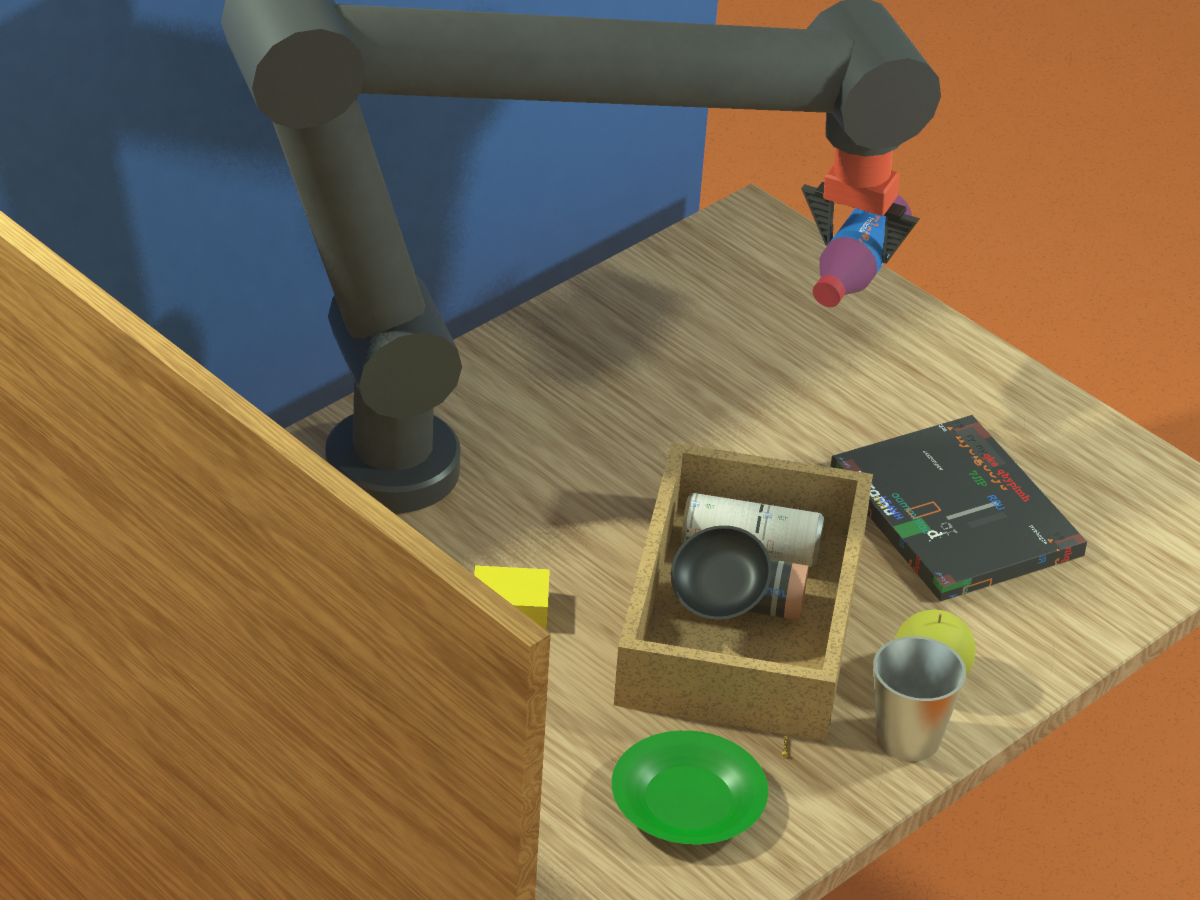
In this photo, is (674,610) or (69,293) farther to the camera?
(674,610)

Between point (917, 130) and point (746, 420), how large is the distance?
38.7cm

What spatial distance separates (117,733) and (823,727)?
0.640m

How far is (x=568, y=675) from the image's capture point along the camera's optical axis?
9.572 ft

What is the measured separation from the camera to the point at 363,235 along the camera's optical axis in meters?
2.878

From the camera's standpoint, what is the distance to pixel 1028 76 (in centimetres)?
500.3

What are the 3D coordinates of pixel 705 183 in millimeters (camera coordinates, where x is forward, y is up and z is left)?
(4725, 404, -160)

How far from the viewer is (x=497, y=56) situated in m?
2.808

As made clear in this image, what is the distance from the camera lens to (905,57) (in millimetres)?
2940

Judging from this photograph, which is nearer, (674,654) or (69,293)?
(69,293)

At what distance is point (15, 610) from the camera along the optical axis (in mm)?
2810

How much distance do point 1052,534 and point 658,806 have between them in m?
0.543

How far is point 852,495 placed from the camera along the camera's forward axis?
120.24 inches

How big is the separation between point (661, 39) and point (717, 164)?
1891 mm

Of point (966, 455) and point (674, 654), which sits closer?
point (674, 654)

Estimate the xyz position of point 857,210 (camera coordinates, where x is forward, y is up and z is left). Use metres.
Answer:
(3.169, 0.243, -0.262)

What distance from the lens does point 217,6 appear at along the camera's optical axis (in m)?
2.924
